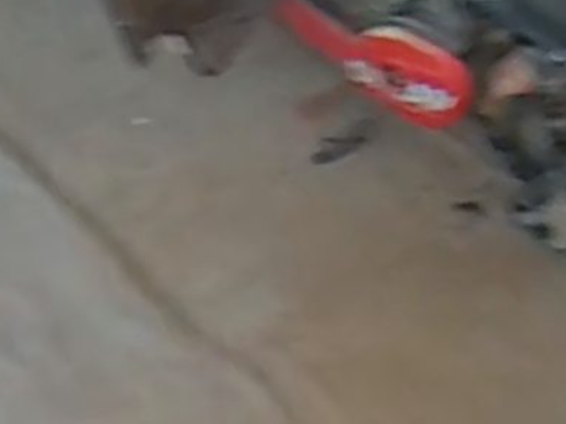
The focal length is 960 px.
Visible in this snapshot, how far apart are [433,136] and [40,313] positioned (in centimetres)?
80.8

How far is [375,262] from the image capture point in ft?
5.364

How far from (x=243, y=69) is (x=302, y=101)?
0.483 ft

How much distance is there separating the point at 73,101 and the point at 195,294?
1.954 ft

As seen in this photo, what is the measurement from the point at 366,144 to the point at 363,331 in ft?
1.369

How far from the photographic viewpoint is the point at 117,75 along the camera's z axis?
76.86 inches

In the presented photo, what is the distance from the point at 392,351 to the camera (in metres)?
1.533

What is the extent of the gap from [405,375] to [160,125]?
0.714 metres

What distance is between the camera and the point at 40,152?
1.819 m

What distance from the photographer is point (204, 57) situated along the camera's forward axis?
1.684 m

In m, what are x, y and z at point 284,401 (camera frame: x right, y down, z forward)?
(0.000, 0.275, 1.419)

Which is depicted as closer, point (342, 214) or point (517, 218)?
point (517, 218)

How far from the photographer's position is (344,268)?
162.3 centimetres

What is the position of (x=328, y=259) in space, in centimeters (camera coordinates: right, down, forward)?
(7.3, 7.9, 162.9)

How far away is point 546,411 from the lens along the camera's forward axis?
1512mm

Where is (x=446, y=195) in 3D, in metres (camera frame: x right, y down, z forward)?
(0.289, -0.031, 1.764)

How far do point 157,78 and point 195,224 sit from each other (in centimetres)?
44.0

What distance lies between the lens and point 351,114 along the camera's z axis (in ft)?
6.111

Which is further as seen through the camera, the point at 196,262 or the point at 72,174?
the point at 72,174

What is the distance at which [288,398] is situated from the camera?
1425 millimetres
